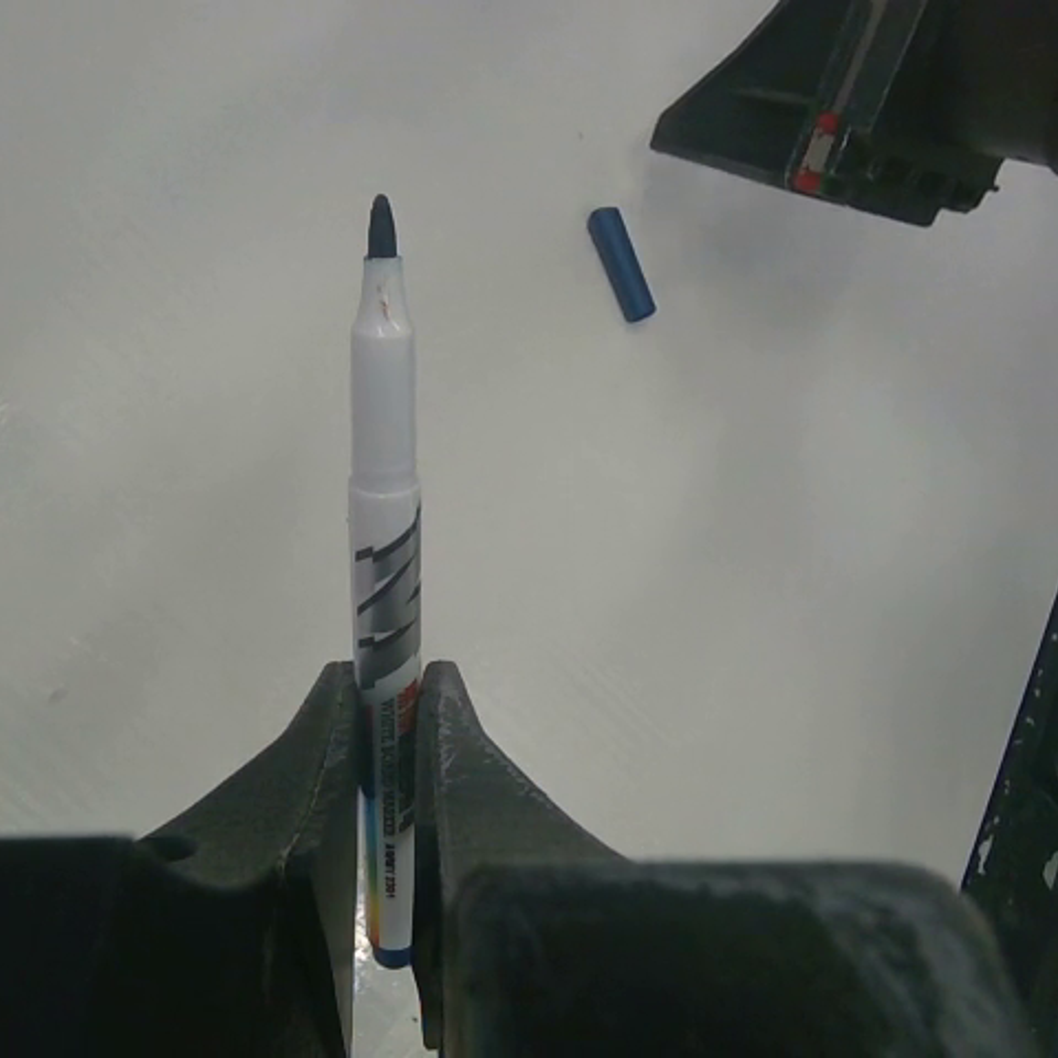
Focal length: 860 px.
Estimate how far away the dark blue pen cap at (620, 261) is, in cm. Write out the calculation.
Real span ≈ 4.3 cm
Endpoints: (599, 208), (644, 318)
Apparent span = √((644 - 599)² + (318 - 208)²) = 119 px
Depth = focal length · real span / apparent span = 860 · 4.3 / 119 = 31.1 cm
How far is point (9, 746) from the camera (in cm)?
19.4
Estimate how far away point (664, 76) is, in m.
0.357
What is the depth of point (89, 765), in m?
0.201
